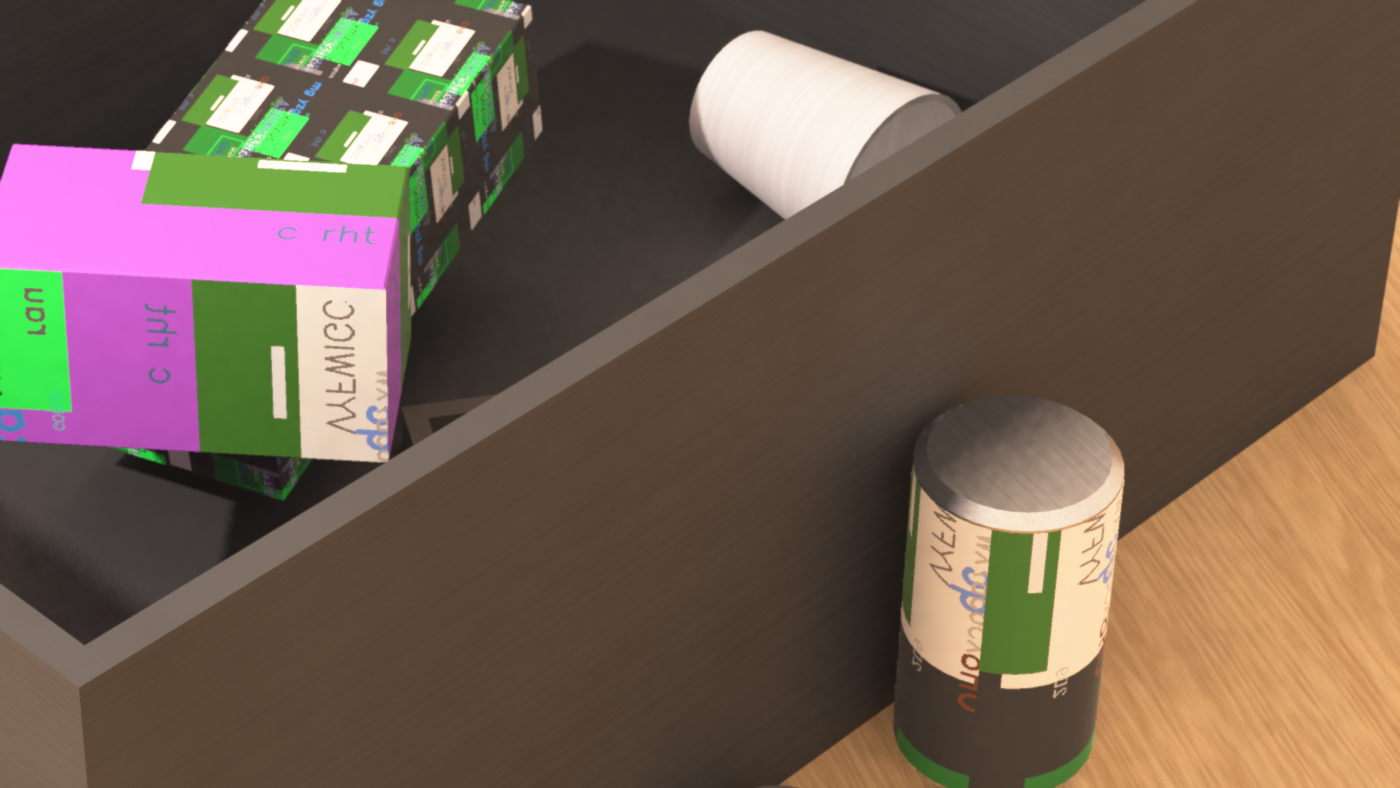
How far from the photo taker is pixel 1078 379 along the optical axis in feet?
4.628

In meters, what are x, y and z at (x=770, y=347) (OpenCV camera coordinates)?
(0.021, -0.014, 1.260)

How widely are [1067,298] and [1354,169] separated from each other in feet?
0.535

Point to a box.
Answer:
[203,302]

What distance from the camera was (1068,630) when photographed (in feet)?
4.386

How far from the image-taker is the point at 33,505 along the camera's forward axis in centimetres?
148.0

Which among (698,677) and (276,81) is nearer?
(698,677)

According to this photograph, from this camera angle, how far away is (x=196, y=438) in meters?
1.356

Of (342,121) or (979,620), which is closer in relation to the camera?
(979,620)

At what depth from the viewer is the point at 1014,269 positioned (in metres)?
1.346

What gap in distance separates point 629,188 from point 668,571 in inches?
15.22

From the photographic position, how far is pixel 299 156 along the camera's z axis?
4.826 ft

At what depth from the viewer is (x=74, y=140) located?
1581 mm

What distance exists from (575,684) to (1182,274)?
0.947ft

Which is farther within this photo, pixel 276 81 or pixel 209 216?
pixel 276 81

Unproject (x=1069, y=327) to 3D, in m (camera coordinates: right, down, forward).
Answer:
(0.121, -0.022, 1.390)

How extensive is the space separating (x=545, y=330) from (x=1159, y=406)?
0.240 m

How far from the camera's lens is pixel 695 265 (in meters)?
1.600
